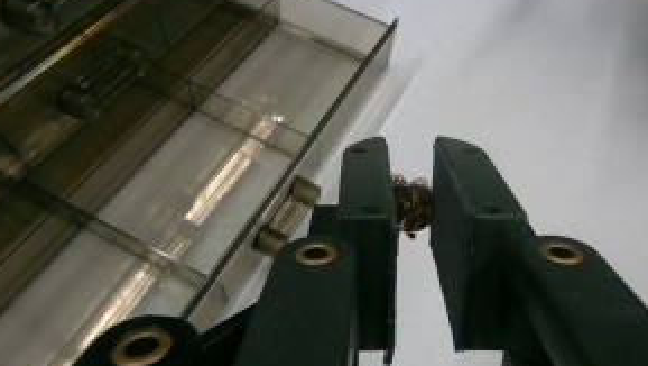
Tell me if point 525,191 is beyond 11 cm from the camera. yes
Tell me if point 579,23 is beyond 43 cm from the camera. no
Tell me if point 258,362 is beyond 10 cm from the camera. no
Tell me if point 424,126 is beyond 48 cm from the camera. no
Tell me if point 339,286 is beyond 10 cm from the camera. no
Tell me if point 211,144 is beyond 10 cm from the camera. yes
